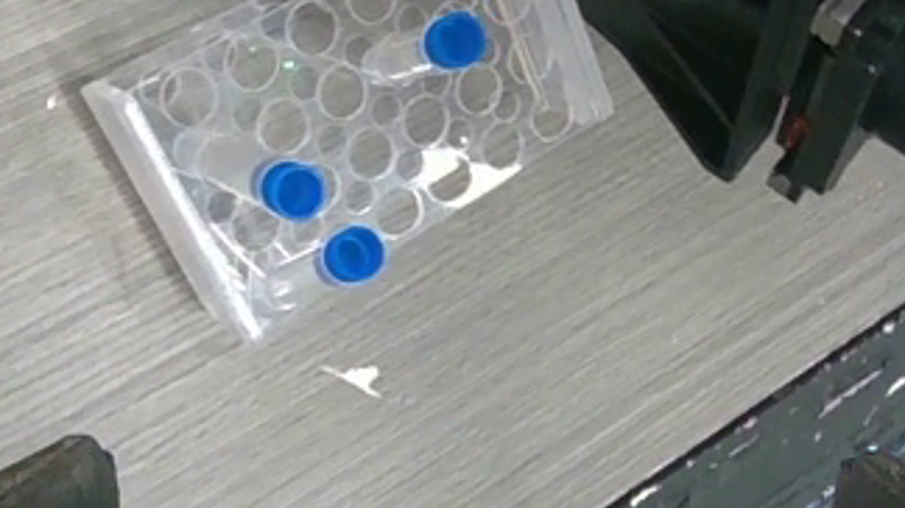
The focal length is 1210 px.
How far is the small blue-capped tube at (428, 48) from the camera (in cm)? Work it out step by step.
Real size ≈ 3.7 cm
Endpoints: (367, 69), (487, 29)
Size in the image = √((487 − 367)² + (69 − 29)²) = 126 px
Distance = focal length × real size / size in the image = 1210 × 3.7 / 126 = 35.5 cm
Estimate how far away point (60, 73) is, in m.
0.32
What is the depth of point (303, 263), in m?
0.36
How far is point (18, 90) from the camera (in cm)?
31.1
